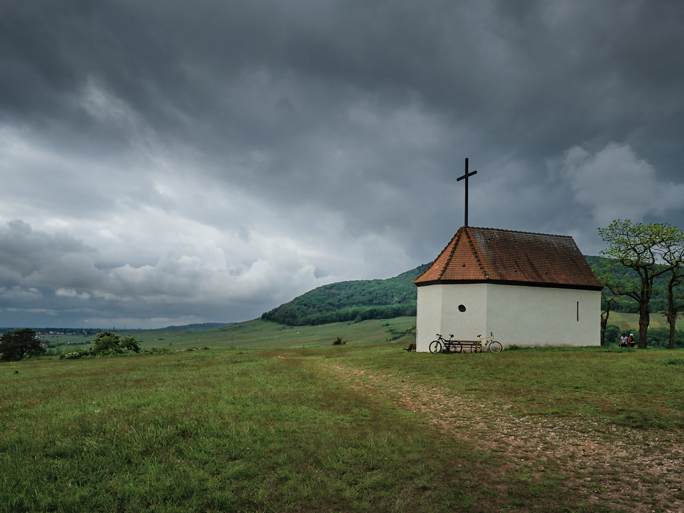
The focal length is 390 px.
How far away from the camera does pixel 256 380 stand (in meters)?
14.0

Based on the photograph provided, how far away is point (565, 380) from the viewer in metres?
12.8

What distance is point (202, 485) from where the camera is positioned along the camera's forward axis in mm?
5335

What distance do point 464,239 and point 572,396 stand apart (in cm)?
1819

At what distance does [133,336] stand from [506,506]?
41762 millimetres

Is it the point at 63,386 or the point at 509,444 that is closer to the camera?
the point at 509,444

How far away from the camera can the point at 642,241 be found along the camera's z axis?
2895cm

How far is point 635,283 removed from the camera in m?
31.4

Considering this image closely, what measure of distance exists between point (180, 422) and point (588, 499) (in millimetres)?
7064

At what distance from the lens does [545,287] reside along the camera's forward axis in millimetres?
26305

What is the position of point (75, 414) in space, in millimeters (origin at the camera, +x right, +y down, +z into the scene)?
(-5834, 3491, 8887)

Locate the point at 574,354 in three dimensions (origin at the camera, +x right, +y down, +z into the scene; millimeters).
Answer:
(12763, 5365, 20789)

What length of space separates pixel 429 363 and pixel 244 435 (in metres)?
12.7

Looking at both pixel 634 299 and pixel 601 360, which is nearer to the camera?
pixel 601 360

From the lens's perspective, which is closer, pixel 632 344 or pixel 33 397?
pixel 33 397

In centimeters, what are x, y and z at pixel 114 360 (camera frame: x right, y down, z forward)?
(-1662, 767, 2954)

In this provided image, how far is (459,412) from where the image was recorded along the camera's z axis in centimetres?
942

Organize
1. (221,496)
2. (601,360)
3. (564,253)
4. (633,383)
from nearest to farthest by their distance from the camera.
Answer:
(221,496) → (633,383) → (601,360) → (564,253)

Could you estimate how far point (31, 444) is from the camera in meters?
6.94

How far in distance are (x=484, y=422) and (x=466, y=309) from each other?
56.4ft

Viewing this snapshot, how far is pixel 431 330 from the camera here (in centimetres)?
2573

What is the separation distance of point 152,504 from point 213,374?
39.2ft

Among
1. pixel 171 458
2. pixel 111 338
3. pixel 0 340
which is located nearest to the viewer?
pixel 171 458
